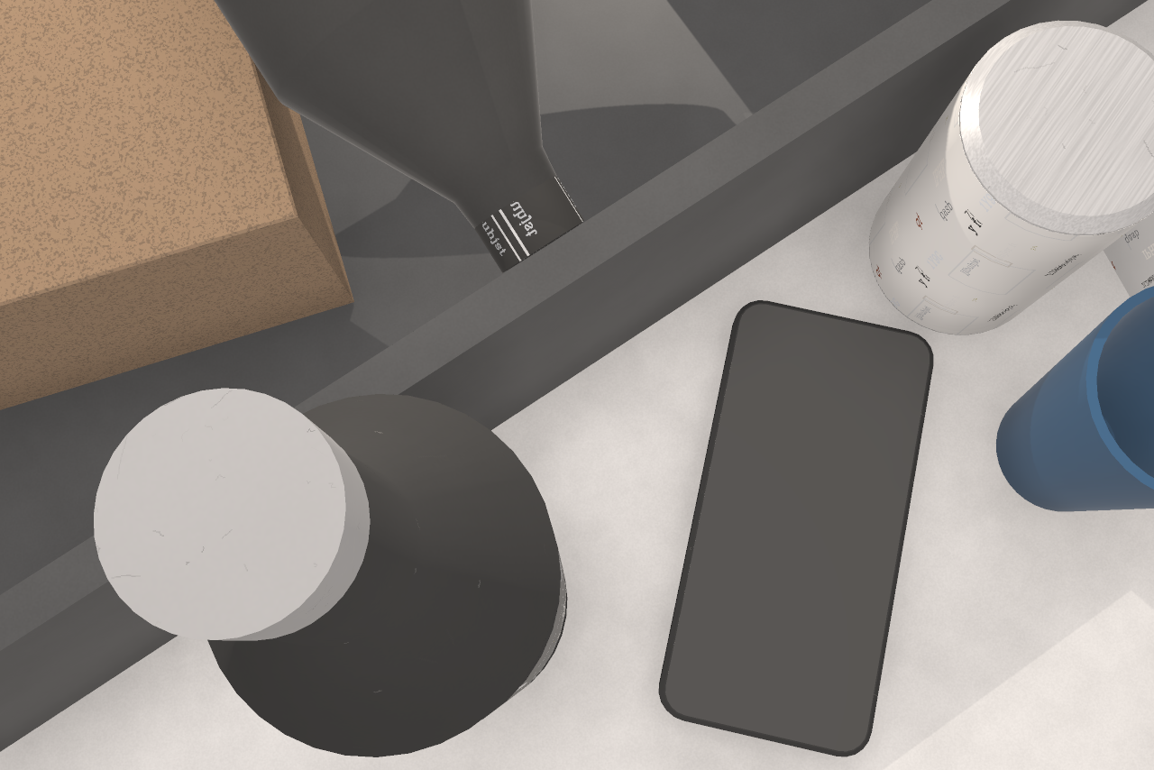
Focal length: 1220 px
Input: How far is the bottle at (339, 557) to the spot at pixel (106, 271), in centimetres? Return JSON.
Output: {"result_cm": 25.1}
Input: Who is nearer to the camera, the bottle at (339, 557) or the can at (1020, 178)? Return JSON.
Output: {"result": "bottle"}
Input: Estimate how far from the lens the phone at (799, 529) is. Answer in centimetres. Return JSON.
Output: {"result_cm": 43.6}
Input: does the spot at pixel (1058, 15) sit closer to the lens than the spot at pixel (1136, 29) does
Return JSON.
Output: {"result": true}
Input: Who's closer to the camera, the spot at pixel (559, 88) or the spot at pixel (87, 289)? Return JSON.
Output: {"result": "spot at pixel (87, 289)"}
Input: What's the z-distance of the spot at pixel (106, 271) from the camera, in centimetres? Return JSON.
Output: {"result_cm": 36.4}
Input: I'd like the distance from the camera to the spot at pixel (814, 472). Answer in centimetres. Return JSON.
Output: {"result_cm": 44.0}
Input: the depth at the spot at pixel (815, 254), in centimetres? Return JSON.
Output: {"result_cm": 46.6}
